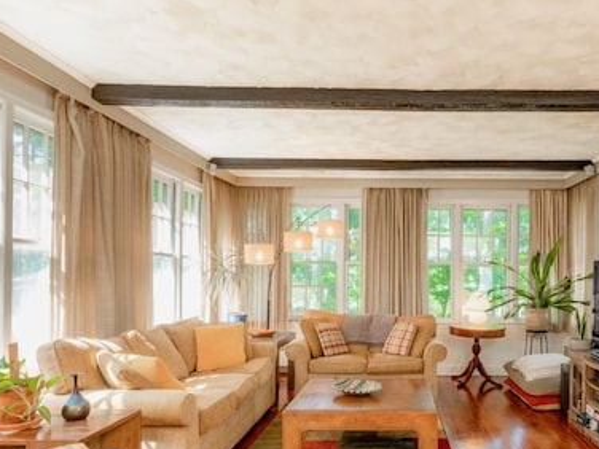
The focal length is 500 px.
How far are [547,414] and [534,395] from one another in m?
0.22

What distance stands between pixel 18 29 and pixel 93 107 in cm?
83

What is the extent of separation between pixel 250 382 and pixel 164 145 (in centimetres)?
233

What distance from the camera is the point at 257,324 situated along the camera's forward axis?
6.56 m

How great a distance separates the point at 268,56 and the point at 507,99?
1618 mm

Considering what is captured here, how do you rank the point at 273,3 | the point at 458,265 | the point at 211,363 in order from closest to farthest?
the point at 273,3 → the point at 211,363 → the point at 458,265

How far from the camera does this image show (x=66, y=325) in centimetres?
339

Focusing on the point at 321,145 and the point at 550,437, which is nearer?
the point at 550,437

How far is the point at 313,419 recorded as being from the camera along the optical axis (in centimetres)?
314

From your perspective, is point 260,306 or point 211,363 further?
point 260,306

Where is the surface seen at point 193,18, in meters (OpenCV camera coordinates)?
(-0.50, -1.01, 2.73)

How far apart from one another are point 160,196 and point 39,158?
1717 millimetres

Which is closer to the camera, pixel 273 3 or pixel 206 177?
pixel 273 3

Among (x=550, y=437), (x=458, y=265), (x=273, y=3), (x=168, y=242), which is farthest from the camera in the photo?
(x=458, y=265)

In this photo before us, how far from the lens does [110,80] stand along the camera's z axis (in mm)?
3745

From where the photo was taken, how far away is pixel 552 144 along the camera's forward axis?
4.57 metres

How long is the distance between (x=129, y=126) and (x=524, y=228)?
4.71 m

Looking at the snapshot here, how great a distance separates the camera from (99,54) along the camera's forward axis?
3.32 metres

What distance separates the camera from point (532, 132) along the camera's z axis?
4.26 meters

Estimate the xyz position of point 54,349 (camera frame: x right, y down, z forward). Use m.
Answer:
(-1.36, 0.73, 3.08)

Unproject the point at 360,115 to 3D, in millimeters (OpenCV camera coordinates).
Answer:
(500, -846, 4035)

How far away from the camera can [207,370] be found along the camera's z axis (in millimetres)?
4447

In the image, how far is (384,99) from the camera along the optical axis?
11.5ft
